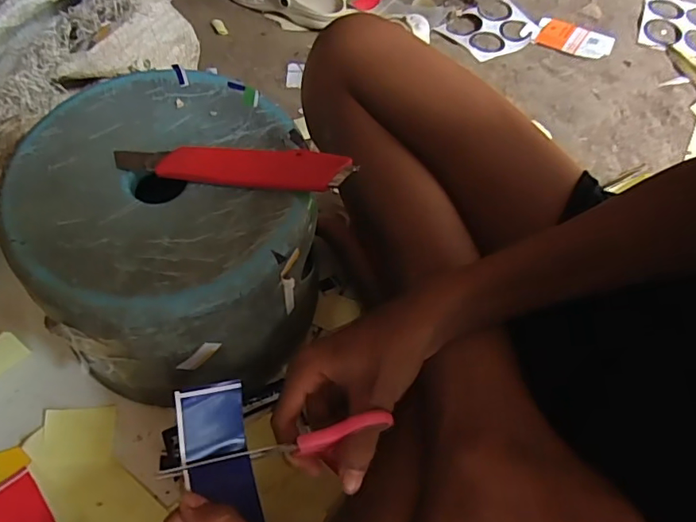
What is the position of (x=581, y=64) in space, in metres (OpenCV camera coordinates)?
(0.358, -0.307, 0.854)

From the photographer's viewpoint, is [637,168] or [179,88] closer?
[179,88]

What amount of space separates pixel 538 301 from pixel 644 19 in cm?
76.7

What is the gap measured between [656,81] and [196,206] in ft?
2.58

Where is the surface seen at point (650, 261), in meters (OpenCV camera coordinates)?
(0.196, 0.000, 0.367)

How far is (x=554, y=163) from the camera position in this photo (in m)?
0.45

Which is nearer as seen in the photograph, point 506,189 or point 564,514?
point 564,514

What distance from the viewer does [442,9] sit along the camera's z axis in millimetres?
922

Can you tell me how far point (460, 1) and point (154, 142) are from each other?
75.3 centimetres

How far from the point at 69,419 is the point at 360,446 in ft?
0.85

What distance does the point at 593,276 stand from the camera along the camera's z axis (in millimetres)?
372

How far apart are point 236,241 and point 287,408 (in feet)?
0.40

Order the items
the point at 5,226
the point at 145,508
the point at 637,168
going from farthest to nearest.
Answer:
the point at 637,168, the point at 145,508, the point at 5,226

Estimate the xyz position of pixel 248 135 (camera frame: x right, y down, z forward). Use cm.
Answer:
(-7.6, -9.6, 38.4)

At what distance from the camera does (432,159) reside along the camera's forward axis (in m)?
0.45

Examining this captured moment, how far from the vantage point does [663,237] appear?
363 millimetres

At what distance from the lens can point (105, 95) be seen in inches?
15.25

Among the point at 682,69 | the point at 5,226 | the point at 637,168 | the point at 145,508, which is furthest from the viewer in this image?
the point at 682,69

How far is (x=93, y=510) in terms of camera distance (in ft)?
1.28

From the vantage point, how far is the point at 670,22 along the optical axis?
0.91 metres

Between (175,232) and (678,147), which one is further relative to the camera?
(678,147)

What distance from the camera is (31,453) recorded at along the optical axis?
39.9cm

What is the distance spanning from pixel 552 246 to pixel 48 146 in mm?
369
